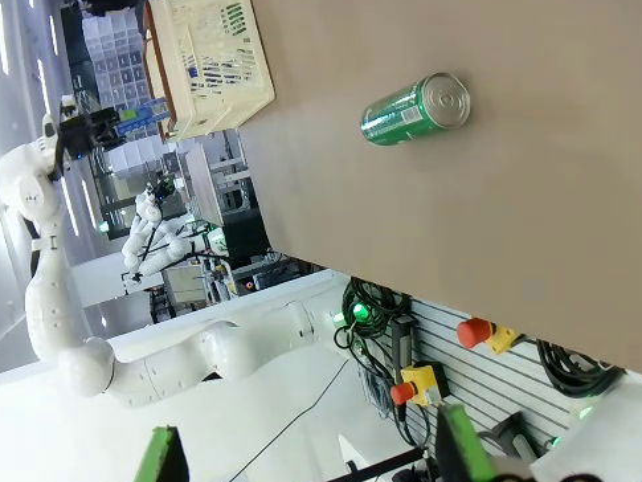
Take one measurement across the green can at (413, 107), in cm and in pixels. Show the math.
True span ~ 4.7 cm
Edge pixels: (408, 86), (421, 135)
Apparent span = sqrt((421 - 408)**2 + (135 - 86)**2) = 51 px
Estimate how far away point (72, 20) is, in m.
5.547
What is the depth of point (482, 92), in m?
0.384
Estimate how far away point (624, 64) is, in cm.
24.2
